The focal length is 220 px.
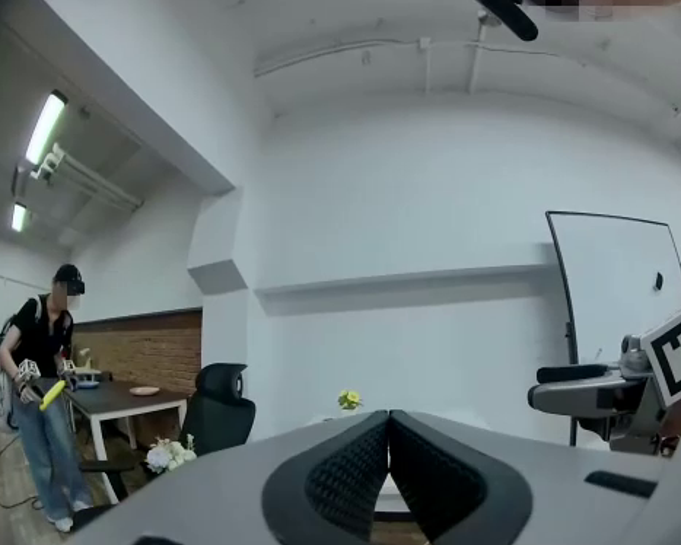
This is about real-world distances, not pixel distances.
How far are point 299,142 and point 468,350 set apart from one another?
188.8 cm

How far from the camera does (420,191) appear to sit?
3.936ft

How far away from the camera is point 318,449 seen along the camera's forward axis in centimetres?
6.5

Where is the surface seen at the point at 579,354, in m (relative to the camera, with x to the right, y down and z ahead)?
(0.997, 0.329, 0.551)

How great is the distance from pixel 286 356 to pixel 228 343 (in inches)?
14.17

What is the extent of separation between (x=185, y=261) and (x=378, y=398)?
71.46 inches

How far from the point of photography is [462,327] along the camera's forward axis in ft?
3.391

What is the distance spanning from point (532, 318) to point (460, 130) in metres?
1.345

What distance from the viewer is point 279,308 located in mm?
1427

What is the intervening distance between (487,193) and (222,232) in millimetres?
1589

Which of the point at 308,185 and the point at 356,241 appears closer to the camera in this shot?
the point at 356,241

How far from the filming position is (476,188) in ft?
3.616

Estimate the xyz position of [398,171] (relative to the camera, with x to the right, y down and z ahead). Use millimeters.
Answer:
(342, -640, 1290)

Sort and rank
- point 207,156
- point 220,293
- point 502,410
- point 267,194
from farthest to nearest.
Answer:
1. point 267,194
2. point 220,293
3. point 207,156
4. point 502,410

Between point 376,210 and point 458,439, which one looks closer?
point 458,439

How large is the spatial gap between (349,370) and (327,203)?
1.009m

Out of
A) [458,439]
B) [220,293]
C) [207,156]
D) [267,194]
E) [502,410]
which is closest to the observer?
[458,439]

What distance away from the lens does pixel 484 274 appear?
1.066 meters

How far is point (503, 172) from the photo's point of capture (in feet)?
3.548

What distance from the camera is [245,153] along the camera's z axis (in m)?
1.509

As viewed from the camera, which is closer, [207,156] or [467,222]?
[467,222]

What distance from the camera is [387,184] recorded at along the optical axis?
1.283 metres

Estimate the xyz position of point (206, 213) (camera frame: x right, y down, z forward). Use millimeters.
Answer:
(-920, -411, 1438)
